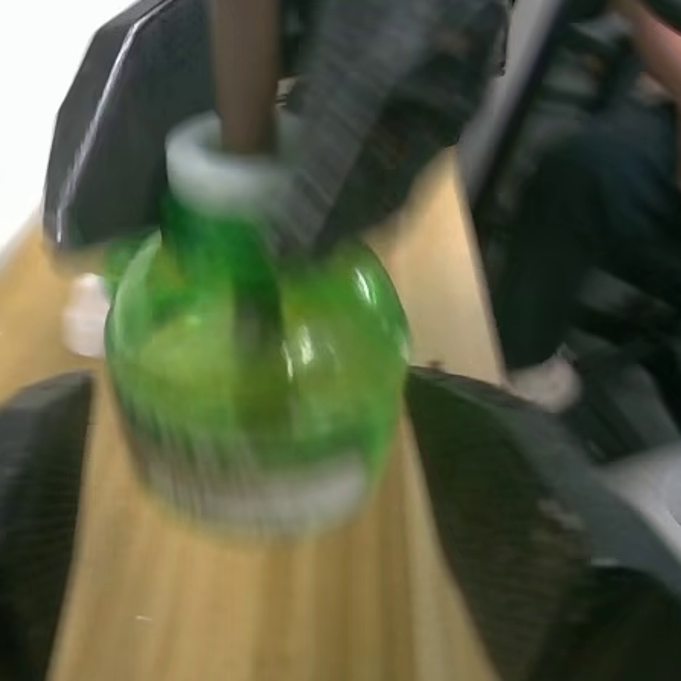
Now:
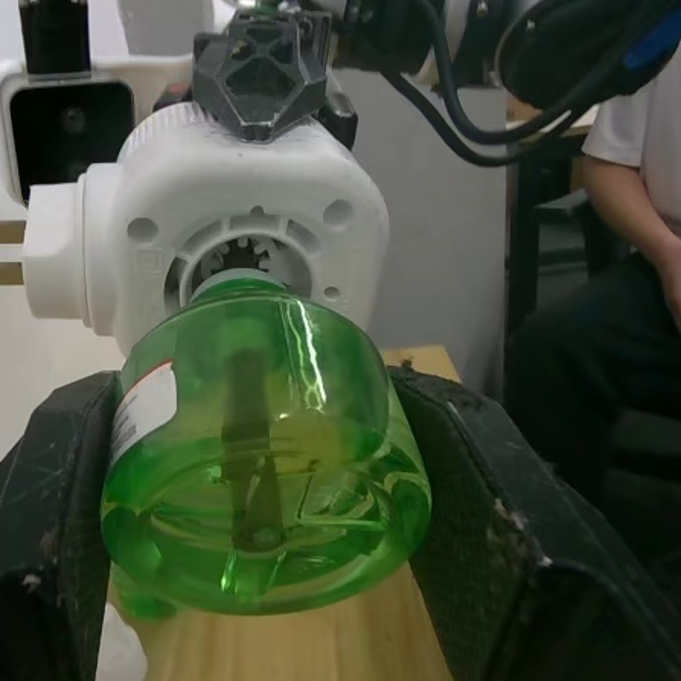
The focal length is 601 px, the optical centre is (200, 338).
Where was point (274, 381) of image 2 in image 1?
moved
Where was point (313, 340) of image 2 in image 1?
moved
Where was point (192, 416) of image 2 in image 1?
moved
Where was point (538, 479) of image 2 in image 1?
on the gripper
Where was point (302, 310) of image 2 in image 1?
moved
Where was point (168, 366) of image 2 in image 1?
moved
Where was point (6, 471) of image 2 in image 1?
on the gripper
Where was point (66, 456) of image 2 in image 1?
on the gripper
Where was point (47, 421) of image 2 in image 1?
on the gripper
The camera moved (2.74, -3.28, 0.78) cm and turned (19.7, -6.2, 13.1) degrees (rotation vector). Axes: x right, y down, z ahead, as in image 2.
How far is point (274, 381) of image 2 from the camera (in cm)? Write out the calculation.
In image 1: it moved, so can't triangulate
Depth by eye ≈ 7.3 cm
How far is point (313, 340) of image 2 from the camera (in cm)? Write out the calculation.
In image 1: it moved, so can't triangulate
Depth by eye ≈ 8.0 cm
